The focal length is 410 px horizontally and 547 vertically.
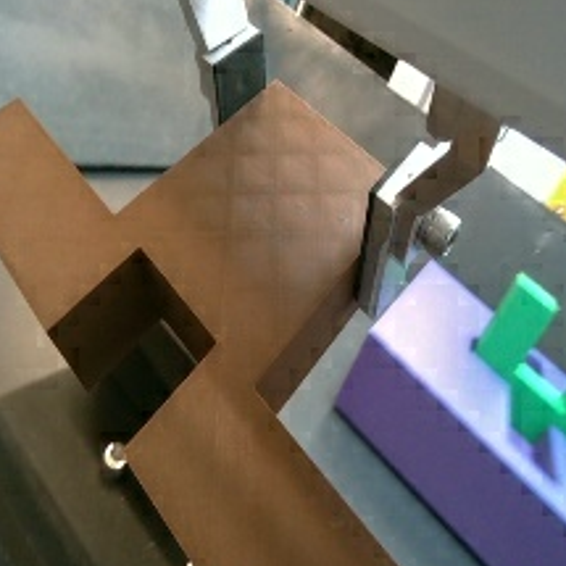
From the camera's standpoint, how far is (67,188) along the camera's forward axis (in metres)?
0.122

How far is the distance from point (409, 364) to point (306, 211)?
164 mm

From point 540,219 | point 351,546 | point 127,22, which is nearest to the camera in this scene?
point 351,546

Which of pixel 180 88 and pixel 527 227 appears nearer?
pixel 180 88

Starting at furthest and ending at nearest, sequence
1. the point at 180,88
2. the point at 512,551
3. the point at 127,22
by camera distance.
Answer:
the point at 180,88
the point at 127,22
the point at 512,551

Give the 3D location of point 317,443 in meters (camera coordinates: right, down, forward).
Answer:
(0.022, 0.076, 0.254)

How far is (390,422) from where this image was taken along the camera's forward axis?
0.872ft

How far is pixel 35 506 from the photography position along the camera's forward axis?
13.1 centimetres

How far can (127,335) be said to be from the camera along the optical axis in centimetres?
12.8

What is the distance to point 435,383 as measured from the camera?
25.9cm

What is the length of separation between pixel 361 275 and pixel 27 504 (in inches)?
4.53

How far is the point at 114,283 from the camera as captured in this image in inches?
4.48

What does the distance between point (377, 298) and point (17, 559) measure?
11.4 cm

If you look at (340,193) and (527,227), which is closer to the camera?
(340,193)

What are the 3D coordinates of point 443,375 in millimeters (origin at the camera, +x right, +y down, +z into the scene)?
(108, 46, 273)

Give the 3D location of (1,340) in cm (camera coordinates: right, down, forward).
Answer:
(-13.5, 2.1, 19.5)

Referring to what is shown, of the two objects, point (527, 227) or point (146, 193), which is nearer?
point (146, 193)

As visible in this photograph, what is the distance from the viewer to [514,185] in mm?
500

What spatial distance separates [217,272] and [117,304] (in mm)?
32

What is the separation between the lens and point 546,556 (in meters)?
0.231

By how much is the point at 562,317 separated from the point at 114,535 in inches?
20.05

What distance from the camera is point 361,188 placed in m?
0.126

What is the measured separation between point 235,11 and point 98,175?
0.252m
